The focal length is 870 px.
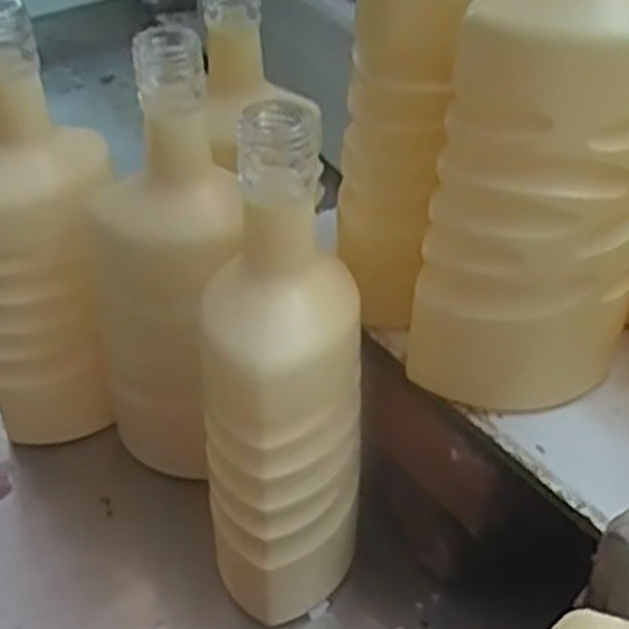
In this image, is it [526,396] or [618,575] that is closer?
[618,575]

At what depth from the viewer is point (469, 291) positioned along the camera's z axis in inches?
14.56

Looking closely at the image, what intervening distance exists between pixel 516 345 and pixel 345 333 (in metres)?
0.074

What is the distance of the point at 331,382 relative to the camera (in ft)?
1.238

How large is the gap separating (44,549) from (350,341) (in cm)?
23.3

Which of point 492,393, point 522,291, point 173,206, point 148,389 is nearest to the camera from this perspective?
point 522,291

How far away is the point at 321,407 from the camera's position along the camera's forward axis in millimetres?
381

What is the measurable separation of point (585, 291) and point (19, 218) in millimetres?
284

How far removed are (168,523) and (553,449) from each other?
9.24 inches

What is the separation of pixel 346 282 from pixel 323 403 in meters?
0.054

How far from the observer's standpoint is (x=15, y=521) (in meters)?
0.505

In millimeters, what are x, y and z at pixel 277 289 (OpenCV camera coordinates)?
(-15, -10, 367)

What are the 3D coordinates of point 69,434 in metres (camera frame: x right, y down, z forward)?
(-0.152, 0.075, 0.548)

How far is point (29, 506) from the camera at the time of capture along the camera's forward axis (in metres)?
0.514

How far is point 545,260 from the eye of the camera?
1.136 ft

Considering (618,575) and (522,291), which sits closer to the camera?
(618,575)

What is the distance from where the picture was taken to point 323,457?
15.66 inches

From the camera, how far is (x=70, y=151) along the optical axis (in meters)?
0.476

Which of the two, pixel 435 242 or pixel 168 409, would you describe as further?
pixel 168 409

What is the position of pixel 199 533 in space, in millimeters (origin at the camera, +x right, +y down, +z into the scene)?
(-65, 124, 492)

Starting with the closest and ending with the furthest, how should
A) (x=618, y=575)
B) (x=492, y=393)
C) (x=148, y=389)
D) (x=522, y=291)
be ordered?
(x=618, y=575), (x=522, y=291), (x=492, y=393), (x=148, y=389)

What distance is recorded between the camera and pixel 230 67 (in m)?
0.491

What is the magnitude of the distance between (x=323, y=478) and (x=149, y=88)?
19.8 cm
